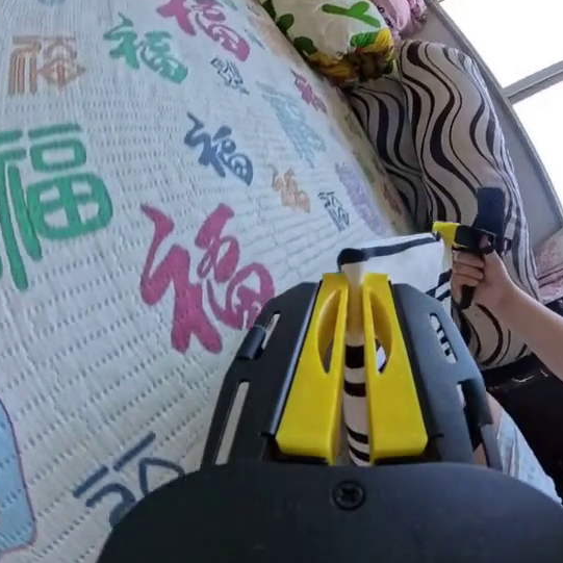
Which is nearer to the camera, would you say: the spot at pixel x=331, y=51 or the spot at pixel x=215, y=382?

the spot at pixel x=215, y=382

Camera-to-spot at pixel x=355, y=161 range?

68.7 cm

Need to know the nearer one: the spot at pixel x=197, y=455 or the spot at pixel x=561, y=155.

the spot at pixel x=197, y=455

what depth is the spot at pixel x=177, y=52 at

30.8 cm

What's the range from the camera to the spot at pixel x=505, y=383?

68.0 cm

